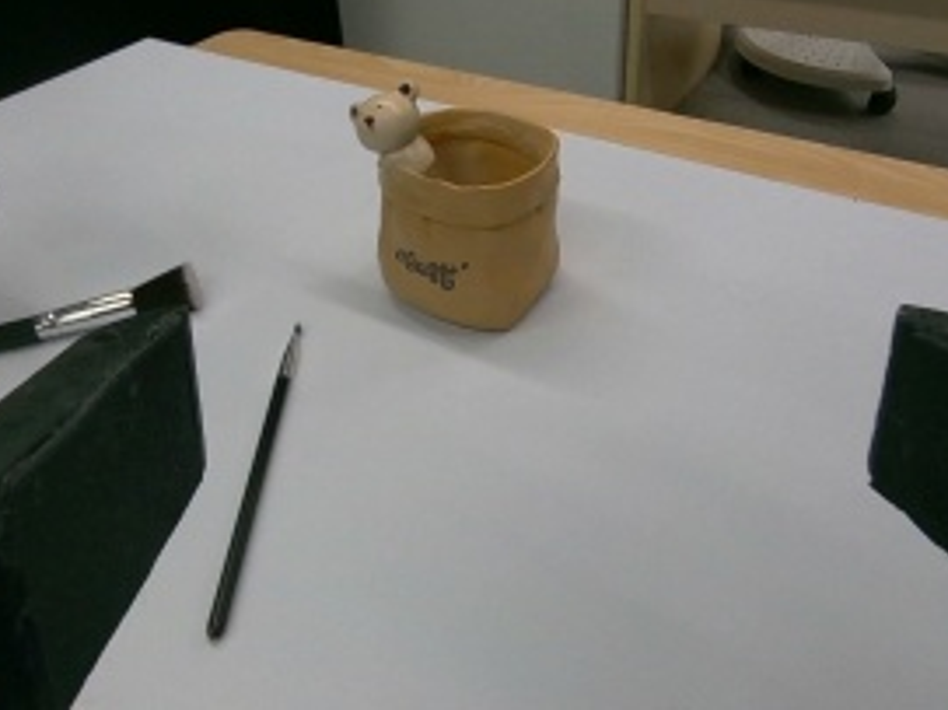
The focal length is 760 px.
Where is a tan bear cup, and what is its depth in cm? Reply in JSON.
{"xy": [467, 218], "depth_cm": 30.6}
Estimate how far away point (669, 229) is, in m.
0.400
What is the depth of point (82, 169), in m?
0.498
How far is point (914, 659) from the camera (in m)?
0.219
